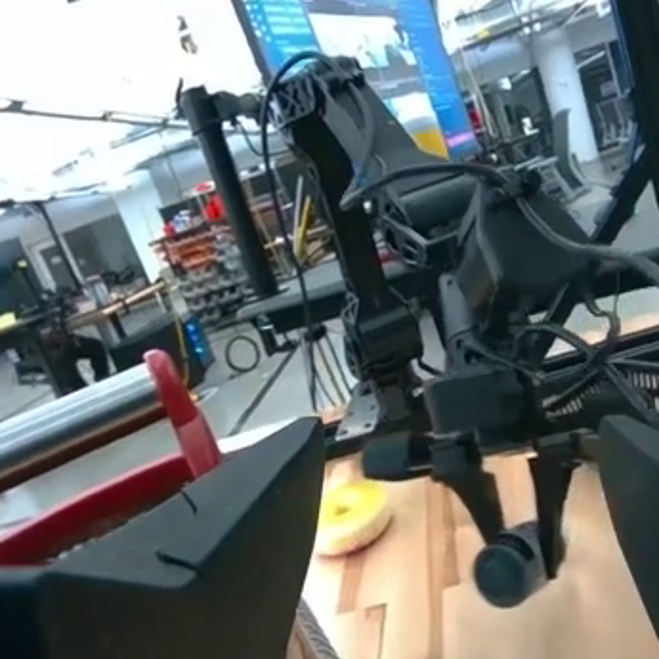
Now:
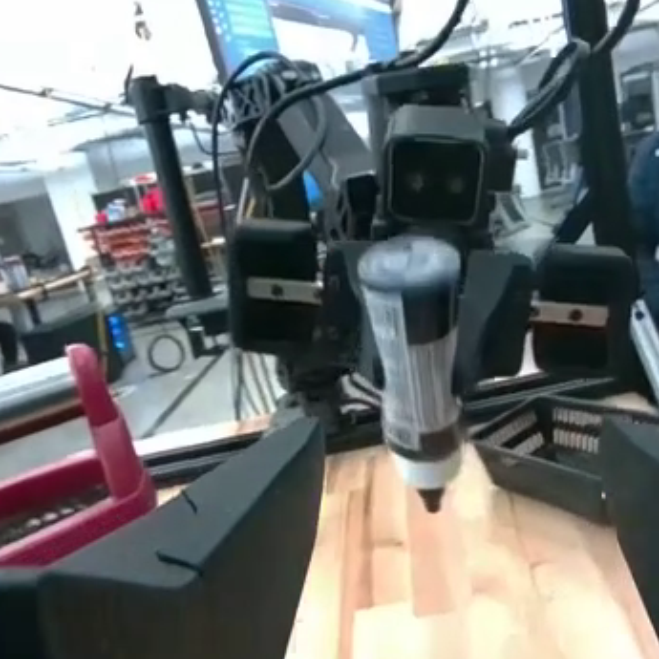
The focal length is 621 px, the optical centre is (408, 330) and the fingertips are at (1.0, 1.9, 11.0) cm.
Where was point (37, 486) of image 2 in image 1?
[131, 486]
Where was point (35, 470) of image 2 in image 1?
[129, 472]
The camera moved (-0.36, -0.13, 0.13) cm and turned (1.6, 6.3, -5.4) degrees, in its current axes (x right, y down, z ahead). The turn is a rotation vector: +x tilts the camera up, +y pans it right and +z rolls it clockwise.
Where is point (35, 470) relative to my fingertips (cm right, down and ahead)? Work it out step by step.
Same point in image 1: (129, 472)
Lens distortion: small
Without the rotation = (129, 472) rotated by (-1.6, -6.3, 5.4) degrees = (26, 467)
Shift in x = 26 - 35 = -9 px, too small to triangulate
Depth ≈ 27.9 cm
Right of the camera ≈ -17.0 cm
Down from the camera ≈ 6.4 cm
Offset = (right, down, depth) - fingertips = (-17.0, 6.4, 27.9) - (1.0, 1.9, 11.0) = (-18.0, 4.5, 16.9) cm
Between the fingers? no
